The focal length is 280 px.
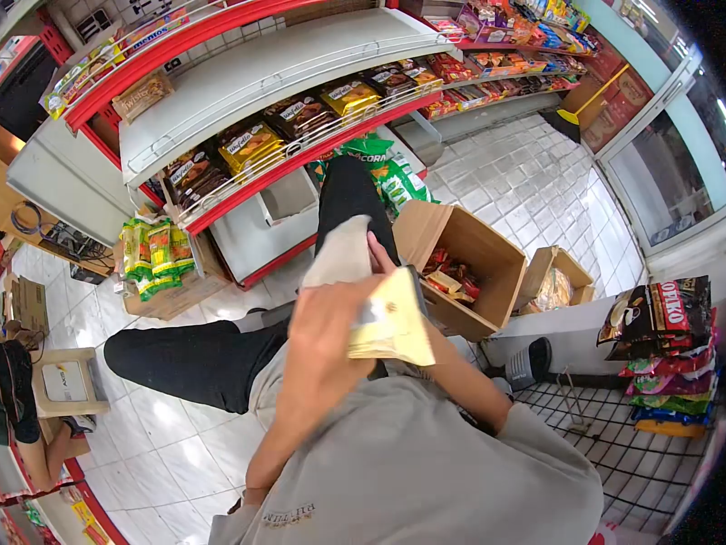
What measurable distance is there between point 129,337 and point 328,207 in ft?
2.01

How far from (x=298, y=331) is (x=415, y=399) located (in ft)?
0.85

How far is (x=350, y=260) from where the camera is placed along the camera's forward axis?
1.220 ft

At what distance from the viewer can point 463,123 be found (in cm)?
143.5

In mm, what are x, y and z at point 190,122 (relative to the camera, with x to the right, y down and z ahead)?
(-300, -271, 377)

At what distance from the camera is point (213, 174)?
21.29 inches

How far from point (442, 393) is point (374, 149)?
2.422 ft

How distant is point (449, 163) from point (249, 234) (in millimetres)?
1147

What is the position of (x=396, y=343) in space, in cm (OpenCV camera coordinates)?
(2.8, 5.7, 22.0)

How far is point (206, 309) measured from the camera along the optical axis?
1.09 metres

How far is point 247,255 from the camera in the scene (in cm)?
98.3

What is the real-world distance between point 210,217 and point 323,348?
1.823 feet

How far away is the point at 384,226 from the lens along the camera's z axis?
2.223 ft

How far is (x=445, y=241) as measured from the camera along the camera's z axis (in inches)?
40.81

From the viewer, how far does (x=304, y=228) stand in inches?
39.19

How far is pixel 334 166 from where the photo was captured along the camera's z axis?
2.475 feet

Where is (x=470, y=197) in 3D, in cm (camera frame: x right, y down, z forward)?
(59.8, -40.4, 141.1)
